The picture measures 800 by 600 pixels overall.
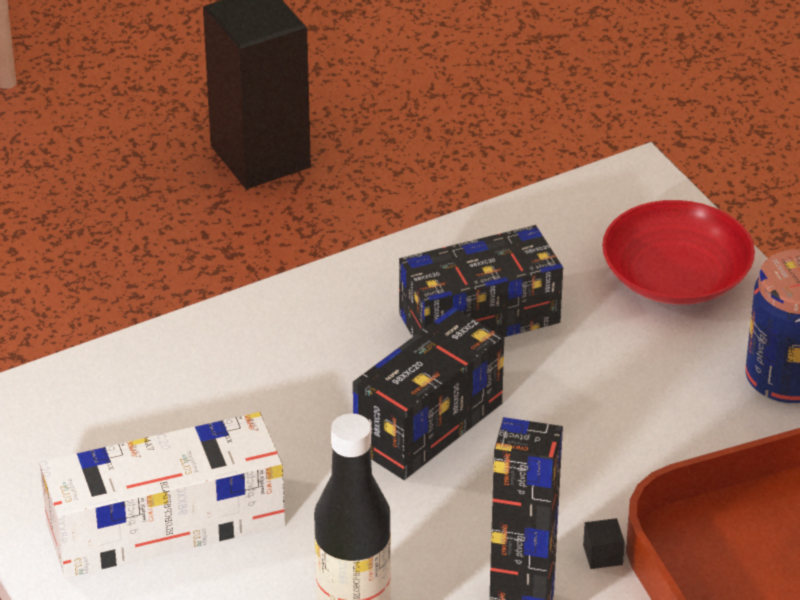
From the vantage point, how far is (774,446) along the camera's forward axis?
241.1cm

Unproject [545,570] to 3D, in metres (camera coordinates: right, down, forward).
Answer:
(0.117, 0.217, 2.261)

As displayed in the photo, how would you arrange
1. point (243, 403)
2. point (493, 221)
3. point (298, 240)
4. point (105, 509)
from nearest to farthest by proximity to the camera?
point (105, 509), point (243, 403), point (493, 221), point (298, 240)

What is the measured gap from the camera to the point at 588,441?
2.468m

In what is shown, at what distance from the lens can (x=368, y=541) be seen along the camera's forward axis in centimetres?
219.3

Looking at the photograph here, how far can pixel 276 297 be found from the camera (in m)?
2.611

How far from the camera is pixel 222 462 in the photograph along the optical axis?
2342 millimetres

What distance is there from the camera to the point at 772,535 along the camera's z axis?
93.66 inches

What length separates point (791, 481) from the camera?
95.56 inches

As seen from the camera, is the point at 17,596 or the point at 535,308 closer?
the point at 17,596

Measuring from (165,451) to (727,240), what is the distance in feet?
2.002

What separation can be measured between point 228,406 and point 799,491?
19.94 inches

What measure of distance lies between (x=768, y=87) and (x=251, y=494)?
202.6cm

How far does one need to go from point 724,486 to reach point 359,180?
1685mm

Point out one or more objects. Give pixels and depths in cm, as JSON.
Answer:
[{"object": "box", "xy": [430, 391], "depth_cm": 239.8}]

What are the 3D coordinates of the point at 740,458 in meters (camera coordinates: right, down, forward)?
(0.290, 0.135, 2.404)

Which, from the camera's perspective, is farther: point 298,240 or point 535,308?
point 298,240

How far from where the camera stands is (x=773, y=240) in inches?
155.03
